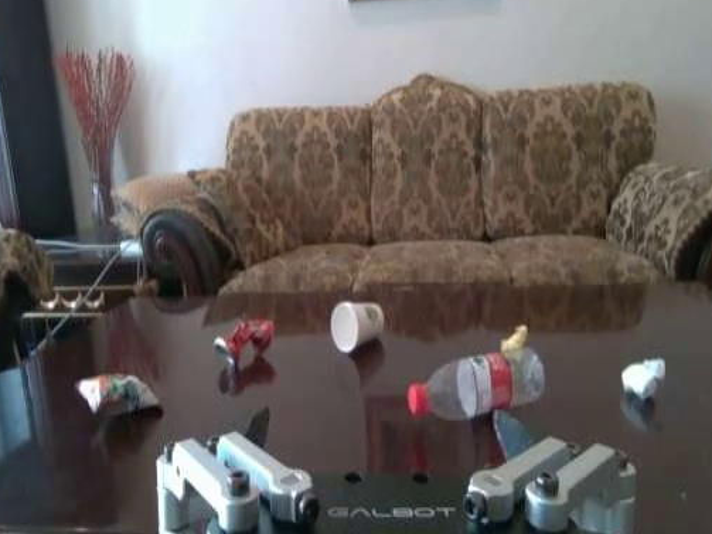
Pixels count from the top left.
Which of pixel column 590, row 165 and pixel column 571, row 407 is at the front, depth-wise? Pixel column 571, row 407.
Which of pixel column 187, row 414 and pixel column 477, row 81 is at the front, depth-wise? Pixel column 187, row 414.
Which of pixel column 2, row 244 and pixel column 629, row 162 is at the front, depth-wise? Pixel column 2, row 244.
Depth of pixel column 528, row 310 from the viewer? About 1.08 metres.
Straight-line distance, pixel column 571, row 407 to pixel column 477, row 81? About 1.98 metres.
Measure pixel column 528, row 310 to pixel column 590, row 165, straight line. About 1.27 metres.
Estimate the true distance between pixel column 629, row 162 and pixel column 2, row 244. About 2.43 metres.
